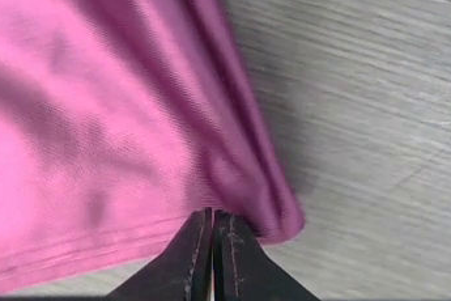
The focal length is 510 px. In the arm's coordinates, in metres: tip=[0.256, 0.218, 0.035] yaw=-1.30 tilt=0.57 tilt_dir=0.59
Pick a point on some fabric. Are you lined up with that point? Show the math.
Fabric: at (29, 96)
Going straight down, the gripper lands at: (221, 211)
Offset right in the picture ≈ -0.062 m
Offset up in the picture ≈ 0.033 m
Picture right, in the arm's axes = (cos(yaw), sin(yaw)) = (cos(-1.30), sin(-1.30)) = (0.267, -0.964)
Picture up, in the arm's axes = (-sin(yaw), cos(yaw)) = (0.964, 0.267)
Move = offset right × picture right + offset up × picture up = -0.062 × (0.267, -0.964) + 0.033 × (0.964, 0.267) = (0.015, 0.069) m
Goal = tip + move = (0.256, 0.218) + (0.015, 0.069) = (0.271, 0.287) m
Length of the move = √(0.015² + 0.069²) = 0.071 m
Lined up (within 0.02 m)? 0.071 ≥ 0.02, so no
